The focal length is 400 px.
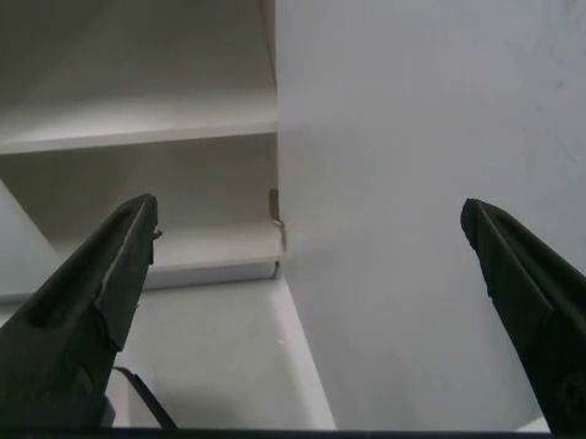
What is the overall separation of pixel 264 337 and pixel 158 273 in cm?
23.0

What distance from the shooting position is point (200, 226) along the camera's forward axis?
70.9cm

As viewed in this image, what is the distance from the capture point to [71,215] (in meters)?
0.725

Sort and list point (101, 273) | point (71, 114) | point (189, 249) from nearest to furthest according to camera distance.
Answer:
point (101, 273) < point (71, 114) < point (189, 249)

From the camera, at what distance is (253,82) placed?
21.02 inches

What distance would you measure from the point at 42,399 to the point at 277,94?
47.6 centimetres

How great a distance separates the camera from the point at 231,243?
68.7 cm

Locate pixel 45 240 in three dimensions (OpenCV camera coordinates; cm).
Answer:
(-39.9, 3.4, 62.5)

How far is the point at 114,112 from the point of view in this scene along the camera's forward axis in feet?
1.633

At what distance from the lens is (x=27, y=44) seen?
1.942 ft

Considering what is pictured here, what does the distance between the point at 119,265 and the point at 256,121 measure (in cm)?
42.2

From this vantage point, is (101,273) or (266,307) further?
(266,307)

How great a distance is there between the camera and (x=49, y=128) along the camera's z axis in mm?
480

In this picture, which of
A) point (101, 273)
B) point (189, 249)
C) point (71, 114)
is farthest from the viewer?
point (189, 249)

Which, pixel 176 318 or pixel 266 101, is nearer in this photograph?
pixel 266 101

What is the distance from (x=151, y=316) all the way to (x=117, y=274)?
2.298 ft

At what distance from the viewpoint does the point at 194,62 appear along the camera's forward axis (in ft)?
1.848

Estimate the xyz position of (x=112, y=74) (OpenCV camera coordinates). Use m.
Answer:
(-0.254, -0.204, 0.548)

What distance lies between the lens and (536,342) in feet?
0.288

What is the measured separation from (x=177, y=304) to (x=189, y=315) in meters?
0.035

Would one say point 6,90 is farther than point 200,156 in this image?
No

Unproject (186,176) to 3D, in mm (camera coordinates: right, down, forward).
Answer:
(-212, -86, 779)

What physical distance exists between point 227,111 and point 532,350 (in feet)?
1.520
